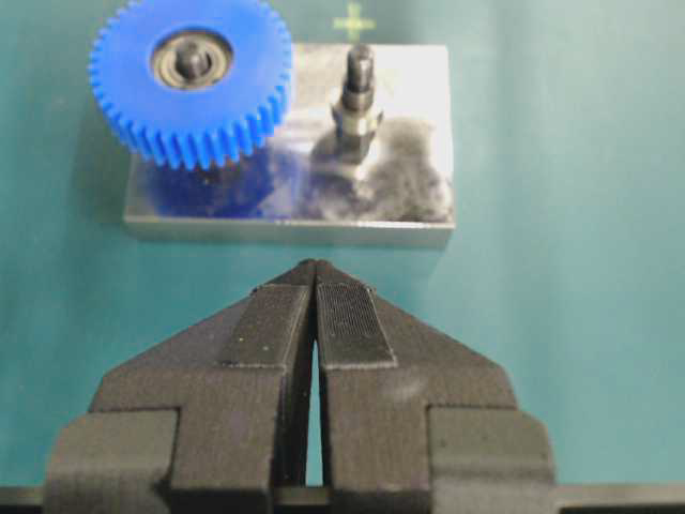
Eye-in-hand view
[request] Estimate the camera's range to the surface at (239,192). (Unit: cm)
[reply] 31.0cm
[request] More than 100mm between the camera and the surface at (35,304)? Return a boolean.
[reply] True
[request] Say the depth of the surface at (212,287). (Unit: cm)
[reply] 31.7cm
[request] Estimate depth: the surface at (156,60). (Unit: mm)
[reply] 269mm
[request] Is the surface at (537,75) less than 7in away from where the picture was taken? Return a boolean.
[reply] False
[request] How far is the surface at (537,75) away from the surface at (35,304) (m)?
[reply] 0.277m
